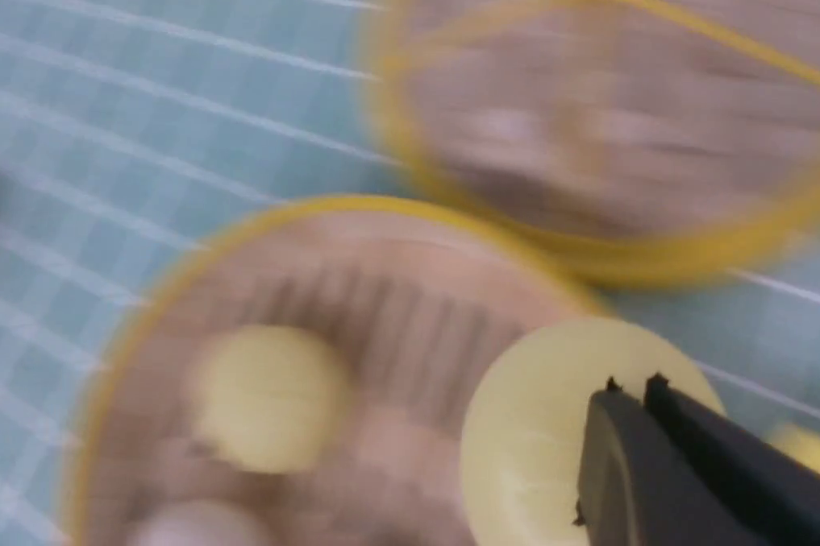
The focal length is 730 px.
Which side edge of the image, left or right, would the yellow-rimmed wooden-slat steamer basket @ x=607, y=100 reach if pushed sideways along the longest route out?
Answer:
left
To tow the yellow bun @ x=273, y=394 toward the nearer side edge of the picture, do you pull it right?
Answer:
no
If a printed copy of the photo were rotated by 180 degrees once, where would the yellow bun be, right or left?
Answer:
right
